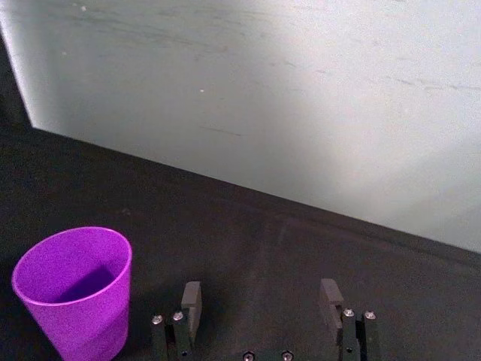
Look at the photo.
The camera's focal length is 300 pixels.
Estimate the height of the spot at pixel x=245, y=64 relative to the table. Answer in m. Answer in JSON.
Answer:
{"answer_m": 0.091}
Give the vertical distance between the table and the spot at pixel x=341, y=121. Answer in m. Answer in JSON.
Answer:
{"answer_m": 0.015}
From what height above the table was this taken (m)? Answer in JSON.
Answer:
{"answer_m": 0.245}
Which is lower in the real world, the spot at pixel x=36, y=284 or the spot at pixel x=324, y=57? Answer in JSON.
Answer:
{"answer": "spot at pixel x=36, y=284"}
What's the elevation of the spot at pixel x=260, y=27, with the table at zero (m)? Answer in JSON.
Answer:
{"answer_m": 0.167}
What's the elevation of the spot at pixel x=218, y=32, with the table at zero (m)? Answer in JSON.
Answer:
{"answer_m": 0.145}
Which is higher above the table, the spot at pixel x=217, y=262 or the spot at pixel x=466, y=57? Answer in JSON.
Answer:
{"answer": "spot at pixel x=466, y=57"}
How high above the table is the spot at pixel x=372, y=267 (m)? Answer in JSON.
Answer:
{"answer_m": 0.000}
